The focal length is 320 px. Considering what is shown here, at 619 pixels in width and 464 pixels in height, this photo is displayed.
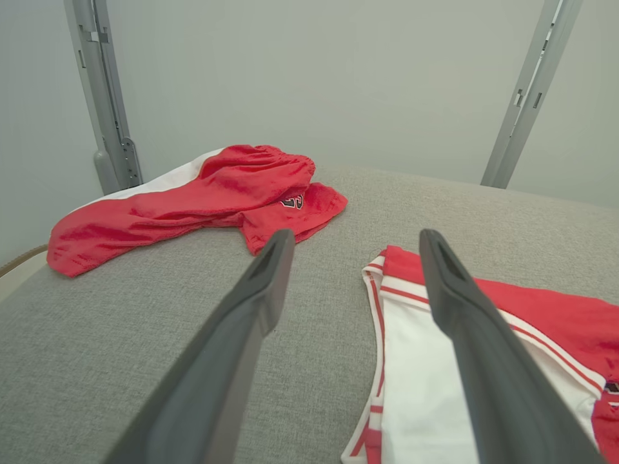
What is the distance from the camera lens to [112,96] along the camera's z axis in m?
0.803

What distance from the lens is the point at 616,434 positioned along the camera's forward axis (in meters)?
0.172

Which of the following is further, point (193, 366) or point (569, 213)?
point (569, 213)

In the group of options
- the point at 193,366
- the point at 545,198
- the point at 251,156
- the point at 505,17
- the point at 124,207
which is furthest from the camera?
the point at 505,17

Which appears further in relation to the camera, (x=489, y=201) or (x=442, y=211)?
(x=489, y=201)

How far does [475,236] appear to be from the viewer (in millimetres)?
344

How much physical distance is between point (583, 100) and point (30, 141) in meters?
1.156

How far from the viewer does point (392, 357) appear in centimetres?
21.1

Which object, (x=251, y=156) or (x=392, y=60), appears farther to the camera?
(x=392, y=60)

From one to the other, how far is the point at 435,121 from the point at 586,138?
1.250 ft

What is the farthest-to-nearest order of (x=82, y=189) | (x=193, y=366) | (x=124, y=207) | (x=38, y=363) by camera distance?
(x=82, y=189) > (x=124, y=207) > (x=38, y=363) > (x=193, y=366)

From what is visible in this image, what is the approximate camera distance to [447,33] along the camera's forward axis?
0.635 m

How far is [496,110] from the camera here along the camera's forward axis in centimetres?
69.8

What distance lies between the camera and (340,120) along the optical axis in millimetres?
778

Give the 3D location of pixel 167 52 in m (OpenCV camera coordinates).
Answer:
(-0.337, -0.427, 0.762)

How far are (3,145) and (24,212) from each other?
0.124 meters

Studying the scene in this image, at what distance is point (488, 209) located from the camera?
40.8 centimetres

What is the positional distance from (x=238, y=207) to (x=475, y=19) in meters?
0.666

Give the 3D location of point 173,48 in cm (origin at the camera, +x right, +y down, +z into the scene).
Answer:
(-32.0, -43.4, 75.6)

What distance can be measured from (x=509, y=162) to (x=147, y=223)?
2.700ft

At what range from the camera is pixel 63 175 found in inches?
27.04

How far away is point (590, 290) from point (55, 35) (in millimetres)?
938

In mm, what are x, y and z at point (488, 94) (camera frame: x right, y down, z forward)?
(418, -324, 682)
